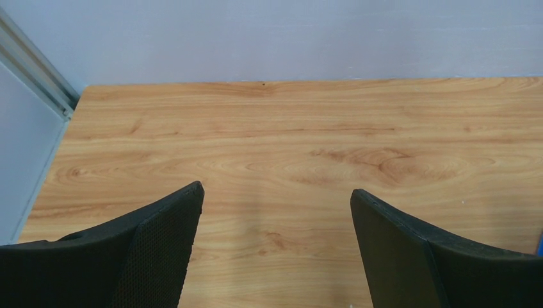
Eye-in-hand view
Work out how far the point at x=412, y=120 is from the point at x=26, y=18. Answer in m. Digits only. 0.511
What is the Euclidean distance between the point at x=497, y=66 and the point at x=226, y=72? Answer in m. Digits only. 0.406
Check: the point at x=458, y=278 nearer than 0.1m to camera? yes
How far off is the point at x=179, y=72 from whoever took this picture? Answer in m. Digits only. 0.407
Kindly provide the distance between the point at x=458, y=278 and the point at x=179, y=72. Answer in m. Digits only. 0.419
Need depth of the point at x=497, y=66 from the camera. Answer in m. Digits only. 0.409
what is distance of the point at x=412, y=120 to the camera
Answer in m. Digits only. 0.385
